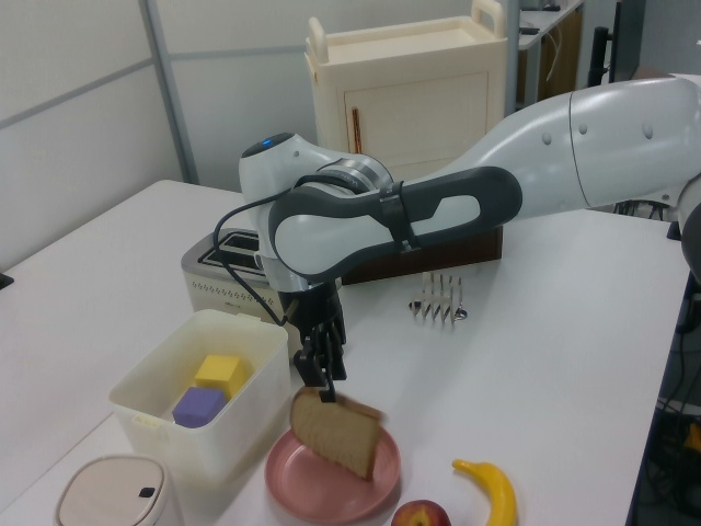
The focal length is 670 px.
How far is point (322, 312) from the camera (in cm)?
82.9
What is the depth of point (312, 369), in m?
0.830
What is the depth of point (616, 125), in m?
0.567
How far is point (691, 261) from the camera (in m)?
0.556
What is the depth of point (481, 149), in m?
0.615
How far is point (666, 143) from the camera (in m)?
0.555
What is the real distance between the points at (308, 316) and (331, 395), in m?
0.128
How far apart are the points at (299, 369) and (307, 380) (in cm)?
2.4
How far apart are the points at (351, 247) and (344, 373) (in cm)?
32.7
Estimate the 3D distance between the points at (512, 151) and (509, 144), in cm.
0.9
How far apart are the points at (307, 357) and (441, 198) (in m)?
0.309
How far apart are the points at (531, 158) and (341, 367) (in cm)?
44.2
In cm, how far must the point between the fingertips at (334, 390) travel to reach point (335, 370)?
2.8
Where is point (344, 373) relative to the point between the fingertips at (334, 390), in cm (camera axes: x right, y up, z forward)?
1.3, 2.3, 0.9
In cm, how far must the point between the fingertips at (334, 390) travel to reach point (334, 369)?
2.9
